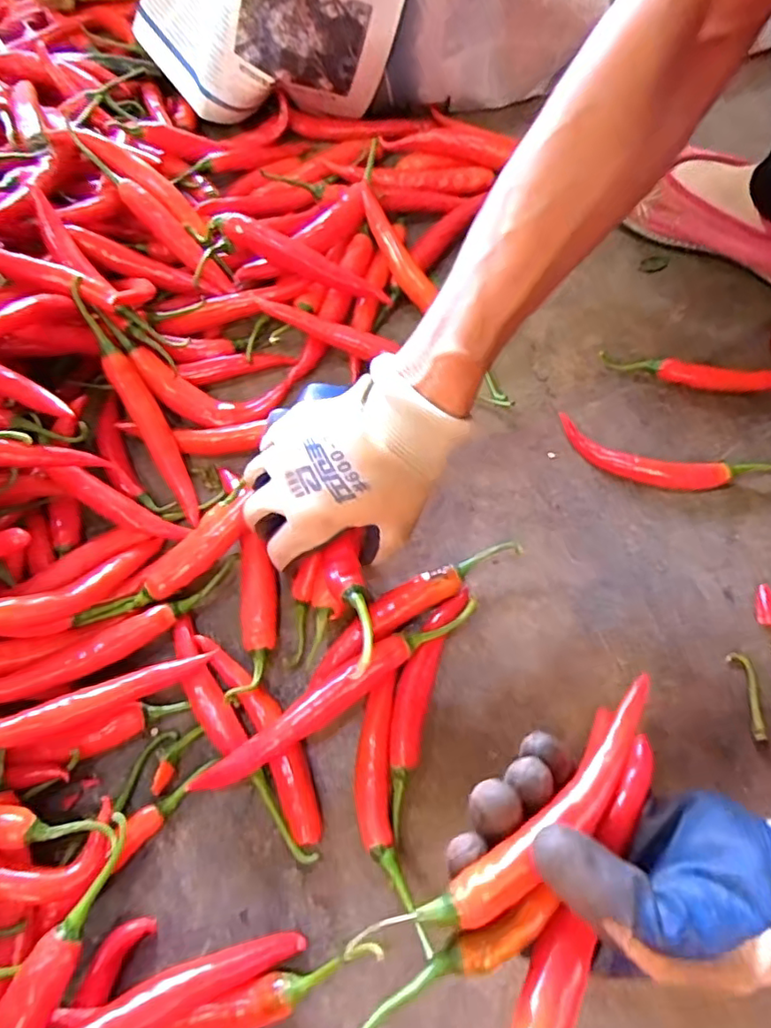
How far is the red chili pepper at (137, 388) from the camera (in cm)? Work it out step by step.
Opposite edges: (73, 285), (200, 513)
Physical span ~ 17.8 cm
Span in the image = sqrt((200 - 73)**2 + (513 - 285)**2) = 261 px
Focal length ~ 600 px
Distance from the camera = focal length * physical span / span in the image = 600 * 17.8 / 261 = 40.9 cm
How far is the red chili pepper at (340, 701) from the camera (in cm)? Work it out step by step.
Opposite edges: (219, 789), (472, 599)
Physical span ~ 17.9 cm
Span in the image = sqrt((472 - 219)**2 + (789 - 599)**2) = 316 px
Distance from the camera = focal length * physical span / span in the image = 600 * 17.9 / 316 = 34.0 cm
